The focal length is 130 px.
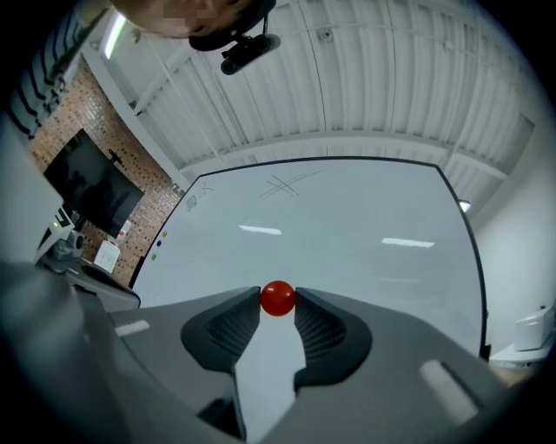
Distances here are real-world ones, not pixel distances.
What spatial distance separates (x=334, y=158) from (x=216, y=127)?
1.935 m

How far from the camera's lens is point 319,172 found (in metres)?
0.426

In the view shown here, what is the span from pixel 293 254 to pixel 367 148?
76.94 inches

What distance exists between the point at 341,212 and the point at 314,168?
0.709 feet

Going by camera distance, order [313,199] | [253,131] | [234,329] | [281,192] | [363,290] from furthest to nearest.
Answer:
[253,131] → [281,192] → [313,199] → [363,290] → [234,329]

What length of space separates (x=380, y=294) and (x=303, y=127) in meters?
1.846

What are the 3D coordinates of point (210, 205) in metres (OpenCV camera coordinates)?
(-0.278, -0.060, 0.495)

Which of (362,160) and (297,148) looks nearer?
(362,160)

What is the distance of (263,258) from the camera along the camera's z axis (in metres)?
0.300

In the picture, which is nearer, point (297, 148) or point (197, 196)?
point (197, 196)

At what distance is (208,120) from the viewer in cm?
147.8

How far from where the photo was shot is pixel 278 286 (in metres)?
0.105

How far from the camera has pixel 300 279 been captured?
9.86 inches

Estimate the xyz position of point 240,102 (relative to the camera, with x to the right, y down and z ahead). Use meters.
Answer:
(-0.494, -1.492, 1.288)

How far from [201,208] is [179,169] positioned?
238.5cm

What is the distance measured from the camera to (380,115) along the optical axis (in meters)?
1.080

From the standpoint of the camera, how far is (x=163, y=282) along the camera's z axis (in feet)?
1.108

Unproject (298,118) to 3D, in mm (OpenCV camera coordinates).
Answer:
(237, -1273, 1379)

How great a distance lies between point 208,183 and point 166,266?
0.443 meters

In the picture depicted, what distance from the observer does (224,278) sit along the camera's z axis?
296mm

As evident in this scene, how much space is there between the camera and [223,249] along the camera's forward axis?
1.148 feet

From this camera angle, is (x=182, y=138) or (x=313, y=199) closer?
(x=313, y=199)

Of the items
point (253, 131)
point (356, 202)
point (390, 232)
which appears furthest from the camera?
point (253, 131)
